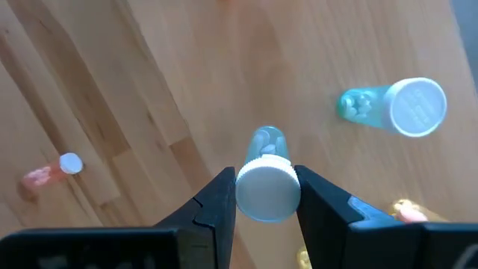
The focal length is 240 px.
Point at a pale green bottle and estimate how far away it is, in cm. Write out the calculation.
Location: (267, 175)
Edge pixels: (238, 174), (296, 174)
Size in pixels = 296 - 238 = 58 px
Real size ≈ 2.2 cm
Distance from the camera = focal length × real size / size in pixels = 240 × 2.2 / 58 = 9.1 cm
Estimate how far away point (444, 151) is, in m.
0.175
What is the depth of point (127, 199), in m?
0.321
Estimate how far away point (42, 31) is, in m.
0.288
